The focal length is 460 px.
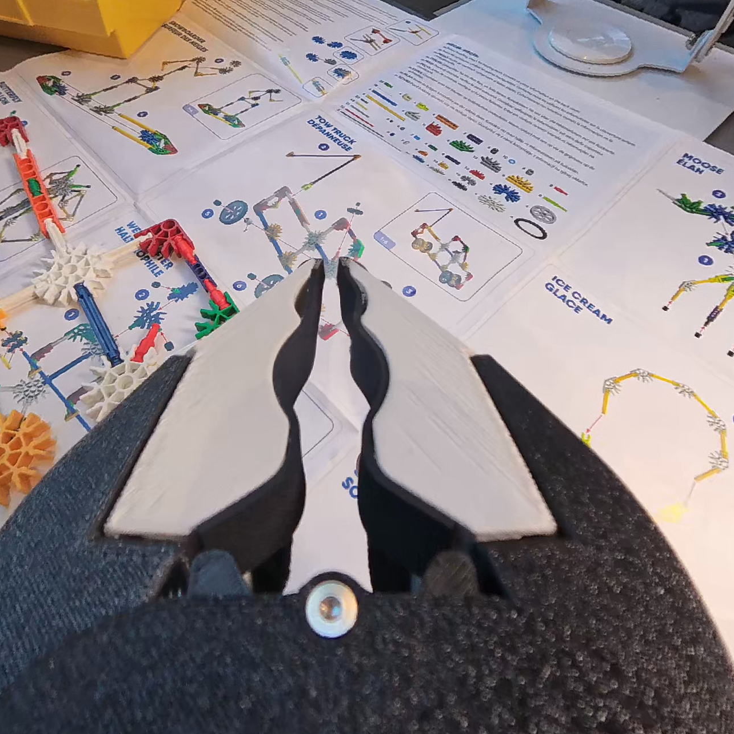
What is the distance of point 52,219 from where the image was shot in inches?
9.16

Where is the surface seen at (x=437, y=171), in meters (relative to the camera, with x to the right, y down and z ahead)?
(0.043, -0.125, 0.277)

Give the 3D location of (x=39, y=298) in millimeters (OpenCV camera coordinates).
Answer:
(-165, -37, 217)

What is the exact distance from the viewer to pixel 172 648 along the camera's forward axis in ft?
0.17

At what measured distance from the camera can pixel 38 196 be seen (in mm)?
238

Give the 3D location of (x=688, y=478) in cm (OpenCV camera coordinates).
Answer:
(12.7, 4.1, 20.1)

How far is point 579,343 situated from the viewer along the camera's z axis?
22.7cm

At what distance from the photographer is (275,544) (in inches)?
3.13

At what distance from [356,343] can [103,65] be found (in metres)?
0.36

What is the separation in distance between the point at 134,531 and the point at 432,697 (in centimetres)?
4.2

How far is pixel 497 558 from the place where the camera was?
6.5 centimetres

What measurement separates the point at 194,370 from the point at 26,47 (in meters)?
0.41

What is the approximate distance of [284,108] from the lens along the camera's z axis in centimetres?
29.5

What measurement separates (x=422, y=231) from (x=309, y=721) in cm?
23.8

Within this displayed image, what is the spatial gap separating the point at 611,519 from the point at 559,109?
1.074 feet

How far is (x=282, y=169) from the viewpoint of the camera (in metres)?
0.27

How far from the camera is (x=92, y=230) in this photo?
0.783 ft
